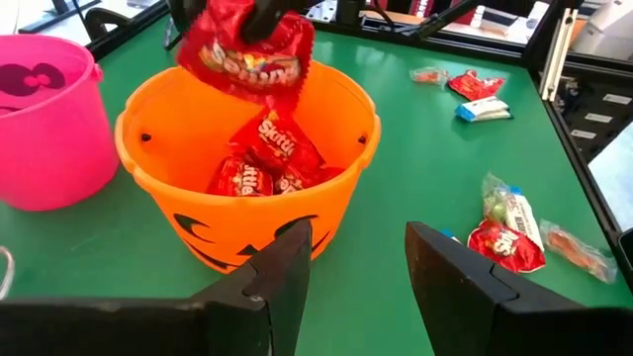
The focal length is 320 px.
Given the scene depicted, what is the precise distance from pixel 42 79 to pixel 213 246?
0.937 feet

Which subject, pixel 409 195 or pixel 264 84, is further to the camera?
pixel 409 195

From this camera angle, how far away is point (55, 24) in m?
2.363

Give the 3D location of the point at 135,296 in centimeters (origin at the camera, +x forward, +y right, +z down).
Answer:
(26.3, -15.3, 9.5)

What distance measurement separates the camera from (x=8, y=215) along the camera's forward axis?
0.303 meters

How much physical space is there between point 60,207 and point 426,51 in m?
0.617

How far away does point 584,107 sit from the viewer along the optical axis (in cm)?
62.8

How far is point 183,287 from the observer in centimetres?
27.1

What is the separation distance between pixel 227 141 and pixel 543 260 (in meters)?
0.322

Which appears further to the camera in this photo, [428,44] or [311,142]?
[428,44]

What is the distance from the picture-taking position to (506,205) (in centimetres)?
34.8

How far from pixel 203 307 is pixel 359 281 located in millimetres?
269

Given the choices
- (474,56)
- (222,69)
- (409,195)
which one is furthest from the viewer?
(474,56)

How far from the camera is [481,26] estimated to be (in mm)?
685

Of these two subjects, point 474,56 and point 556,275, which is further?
point 474,56

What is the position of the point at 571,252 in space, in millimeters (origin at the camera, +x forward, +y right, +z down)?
(318, 252, 71)

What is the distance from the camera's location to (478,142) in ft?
1.441

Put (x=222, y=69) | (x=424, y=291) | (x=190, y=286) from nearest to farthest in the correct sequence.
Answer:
(x=424, y=291), (x=222, y=69), (x=190, y=286)

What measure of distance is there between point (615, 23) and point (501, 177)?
3.073 metres

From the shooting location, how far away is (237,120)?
1.003 ft

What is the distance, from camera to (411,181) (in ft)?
1.245

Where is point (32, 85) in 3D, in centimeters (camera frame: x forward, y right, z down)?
(32.5, -29.5, -9.8)

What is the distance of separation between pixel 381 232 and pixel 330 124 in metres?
0.123
